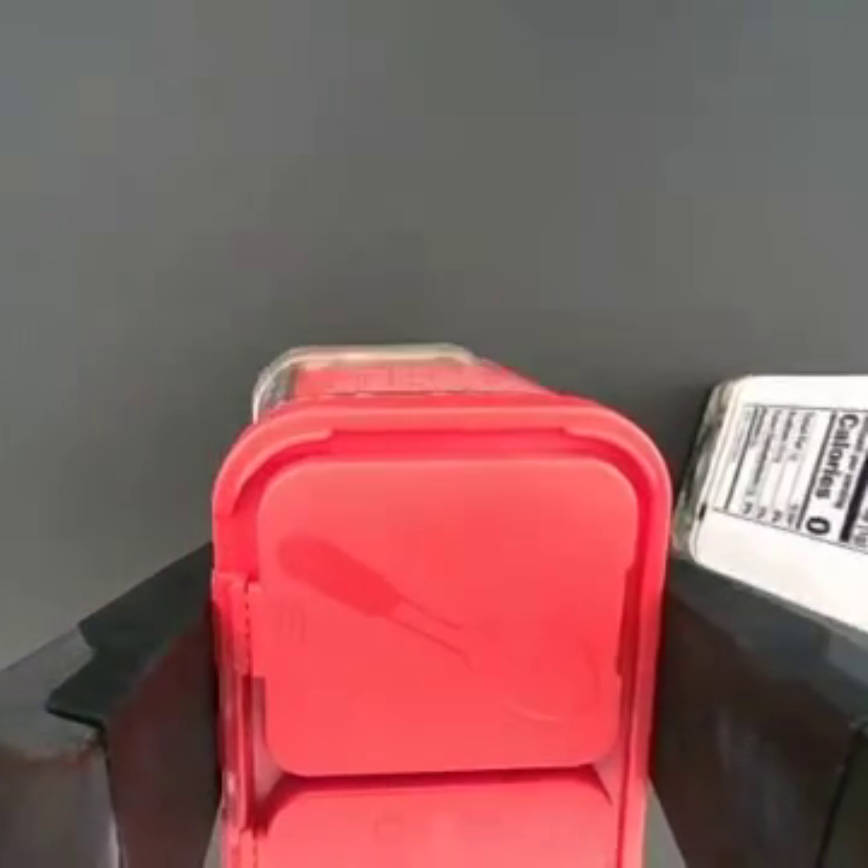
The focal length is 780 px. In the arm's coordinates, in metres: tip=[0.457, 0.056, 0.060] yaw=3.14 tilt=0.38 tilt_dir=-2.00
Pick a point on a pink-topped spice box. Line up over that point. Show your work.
Pink-topped spice box: pixel (435, 632)
Spot straight below the gripper: (425, 579)
Error right in the picture ≈ -0.007 m
Error up in the picture ≈ 0.000 m
Picture right, in the arm's axes = (cos(yaw), sin(yaw)) = (cos(3.14), sin(3.14)) = (-1.000, 0.002)
Picture up, in the arm's axes = (-sin(yaw), cos(yaw)) = (-0.002, -1.000)
Move = error right · picture right + error up · picture up = -0.007 · (-1.000, 0.002) + 0.000 · (-0.002, -1.000) = (0.007, 0.000) m
New position = tip + move = (0.457, 0.056) + (0.007, 0.000) = (0.464, 0.056) m
Length of the move = √(0.007² + 0.000²) = 0.007 m
Already lined up (within 0.02 m)? 0.007 < 0.02, so yes
